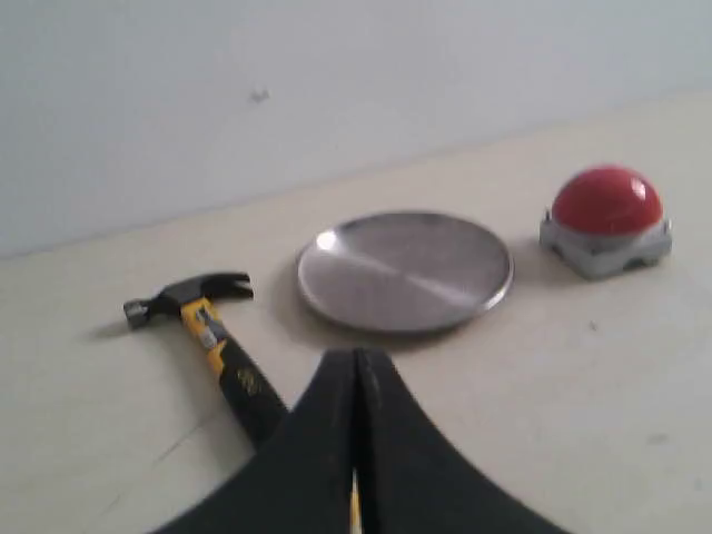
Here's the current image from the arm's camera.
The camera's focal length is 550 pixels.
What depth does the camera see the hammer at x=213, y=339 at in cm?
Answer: 43.1 centimetres
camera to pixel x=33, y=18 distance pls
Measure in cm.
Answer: 53.6 centimetres
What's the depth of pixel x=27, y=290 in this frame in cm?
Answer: 56.4 centimetres
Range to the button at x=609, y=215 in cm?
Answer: 47.3 centimetres
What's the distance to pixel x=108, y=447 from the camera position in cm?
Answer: 37.2 centimetres
